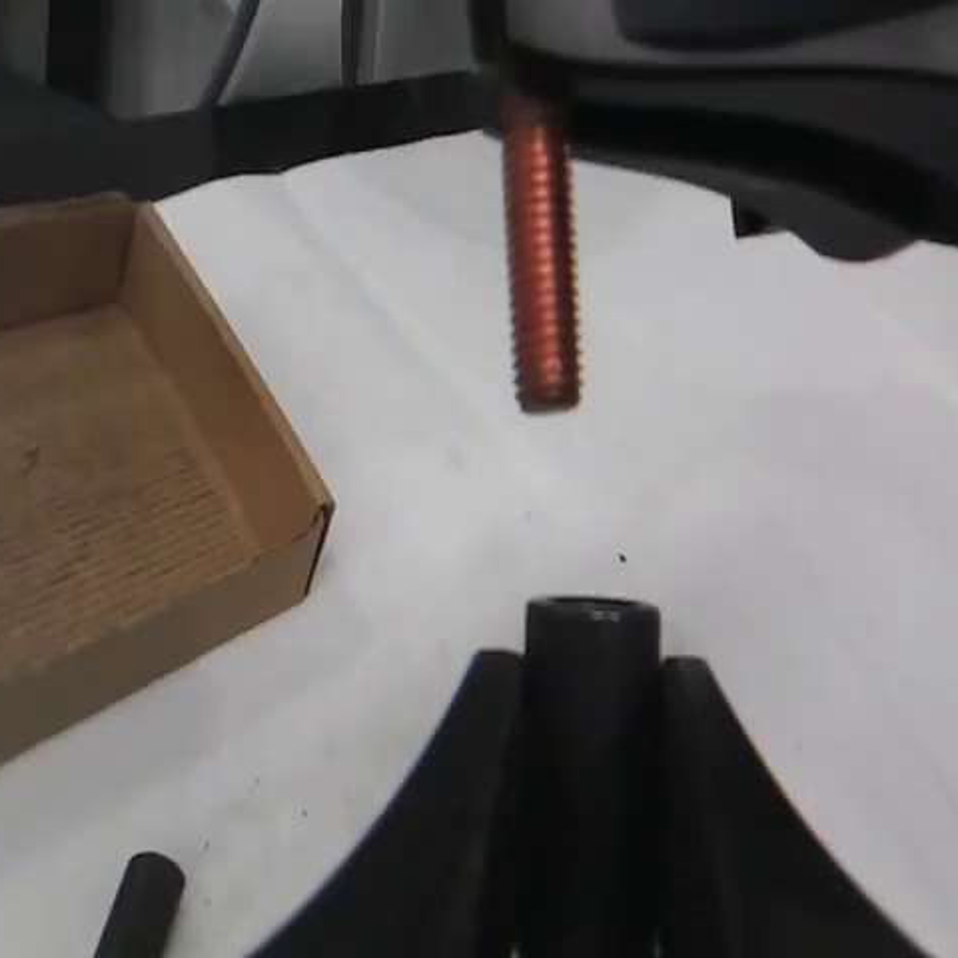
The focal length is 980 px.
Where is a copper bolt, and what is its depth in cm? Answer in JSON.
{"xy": [537, 258], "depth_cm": 10.8}
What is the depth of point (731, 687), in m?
0.369
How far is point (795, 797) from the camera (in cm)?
34.4
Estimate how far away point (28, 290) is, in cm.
36.3
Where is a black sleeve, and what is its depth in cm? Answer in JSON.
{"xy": [591, 633], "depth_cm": 11.3}
